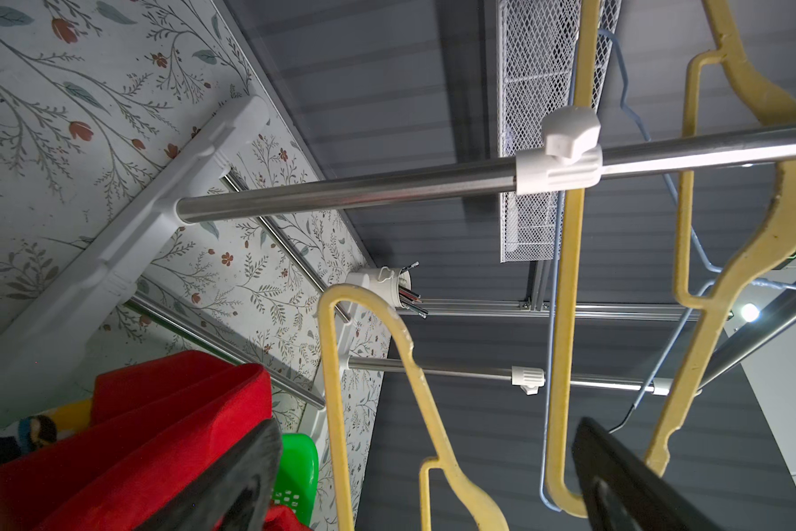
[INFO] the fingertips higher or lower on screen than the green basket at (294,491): higher
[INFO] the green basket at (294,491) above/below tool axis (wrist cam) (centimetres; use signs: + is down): 33
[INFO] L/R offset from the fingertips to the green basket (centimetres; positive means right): -17
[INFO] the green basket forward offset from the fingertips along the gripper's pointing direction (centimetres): 16
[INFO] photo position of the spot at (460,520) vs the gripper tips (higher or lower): lower
